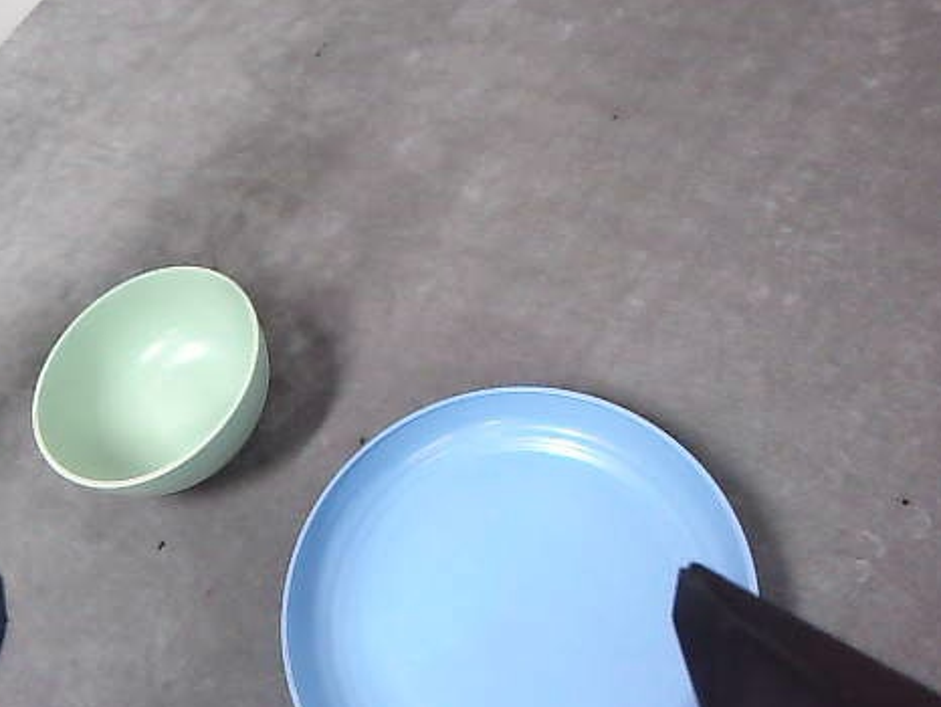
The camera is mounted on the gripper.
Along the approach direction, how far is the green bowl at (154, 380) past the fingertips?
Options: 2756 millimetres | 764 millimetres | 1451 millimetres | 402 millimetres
402 millimetres
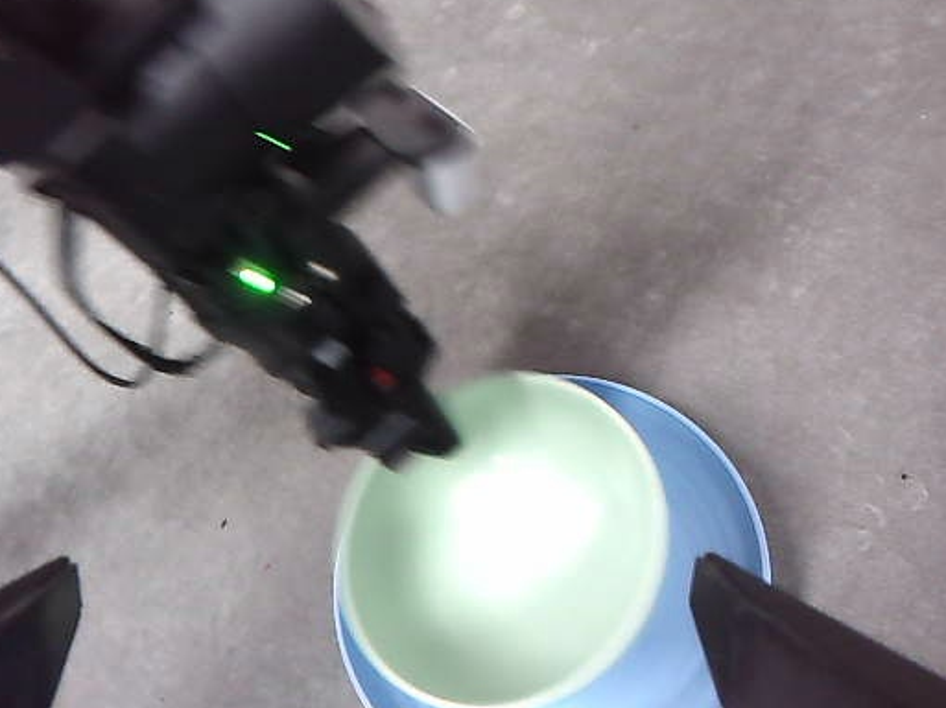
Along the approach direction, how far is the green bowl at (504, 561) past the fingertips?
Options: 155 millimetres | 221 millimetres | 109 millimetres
221 millimetres
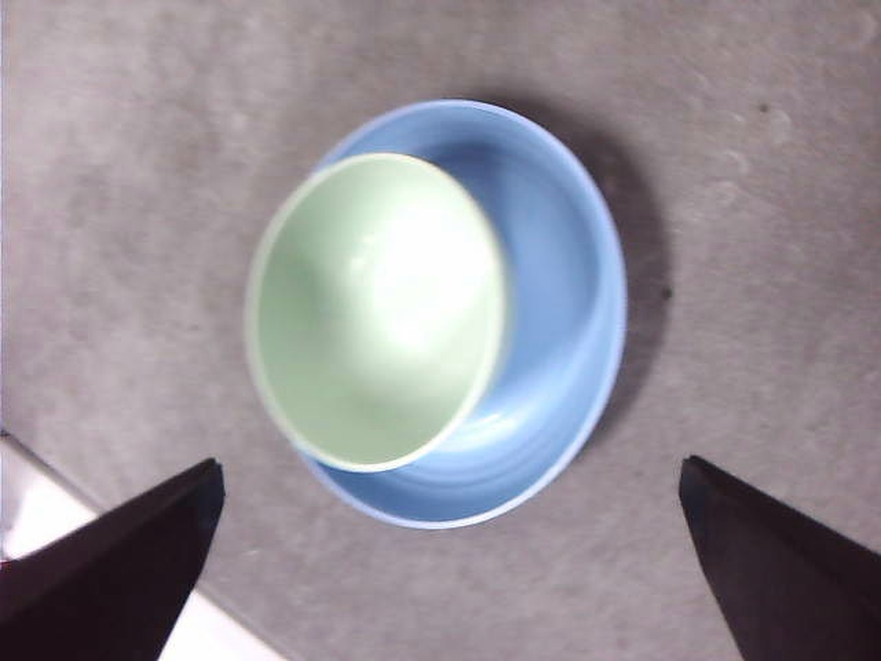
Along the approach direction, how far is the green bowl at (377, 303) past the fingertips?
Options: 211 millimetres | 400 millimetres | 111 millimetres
211 millimetres
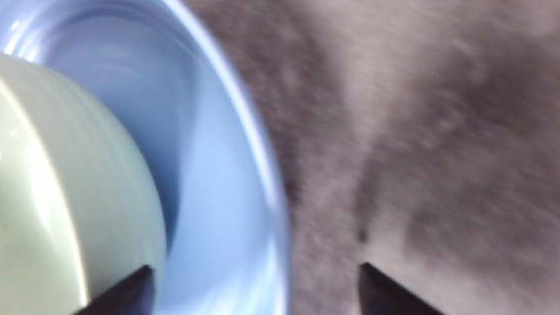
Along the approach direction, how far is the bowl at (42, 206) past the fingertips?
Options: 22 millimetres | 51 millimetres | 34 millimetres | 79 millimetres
79 millimetres
